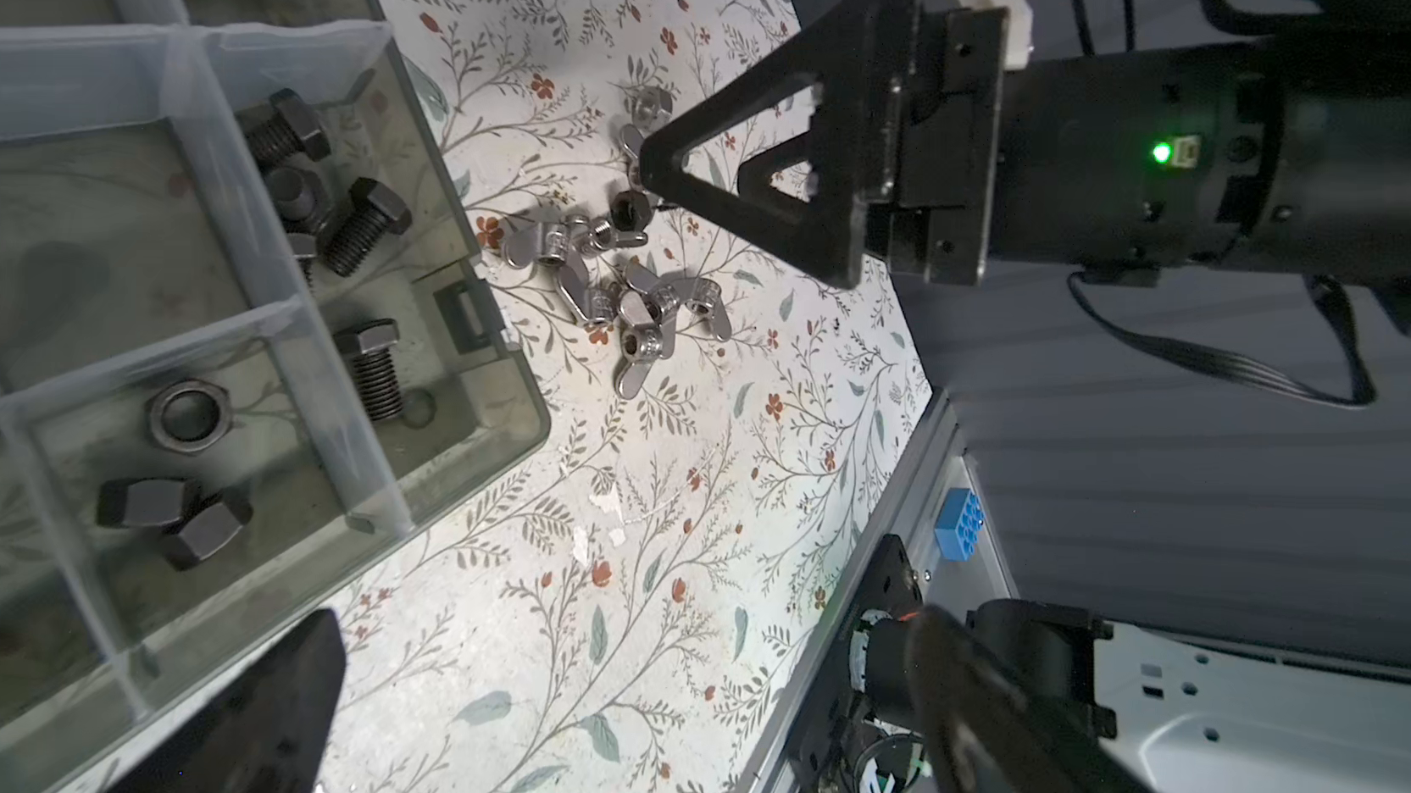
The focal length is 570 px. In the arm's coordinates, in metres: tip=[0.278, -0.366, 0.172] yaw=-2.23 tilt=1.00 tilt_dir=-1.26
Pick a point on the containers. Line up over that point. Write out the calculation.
Containers: pixel (32, 48)
Going straight down, the gripper lands at: (335, 571)
Offset right in the picture ≈ -0.099 m
Offset up in the picture ≈ 0.117 m
Picture right, in the arm's axes = (cos(yaw), sin(yaw)) = (cos(-2.23), sin(-2.23)) = (-0.612, -0.790)
Picture up, in the arm's axes = (-sin(yaw), cos(yaw)) = (0.790, -0.612)
Move = offset right × picture right + offset up × picture up = -0.099 × (-0.612, -0.790) + 0.117 × (0.790, -0.612) = (0.153, 0.007) m
Target = tip + move = (0.278, -0.366) + (0.153, 0.007) = (0.431, -0.359) m
Length of the move = √(0.153² + 0.007²) = 0.153 m
Lined up already (within 0.02 m)? 0.153 ≥ 0.02, so no
